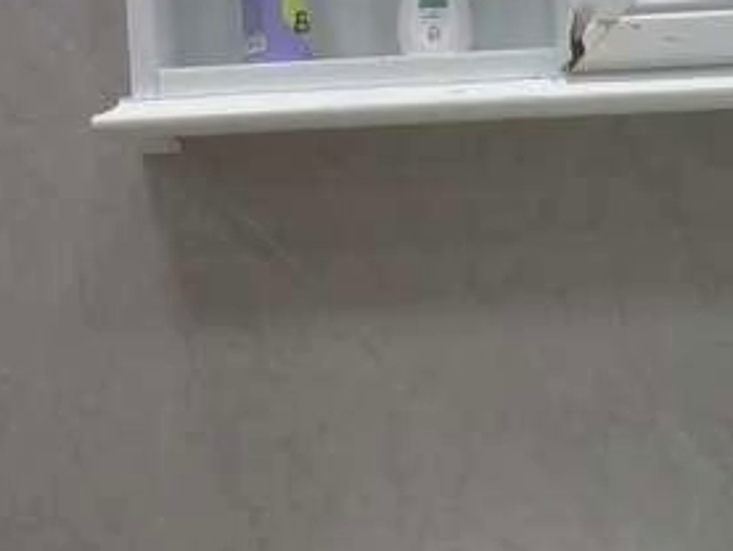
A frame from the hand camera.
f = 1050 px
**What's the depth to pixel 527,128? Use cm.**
75.6 centimetres

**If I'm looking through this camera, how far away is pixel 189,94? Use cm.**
67.9 centimetres

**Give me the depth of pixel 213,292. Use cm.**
77.6 centimetres

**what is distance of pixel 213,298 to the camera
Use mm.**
777 millimetres

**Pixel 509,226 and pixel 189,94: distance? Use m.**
0.245 metres

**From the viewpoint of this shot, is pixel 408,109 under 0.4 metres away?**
no

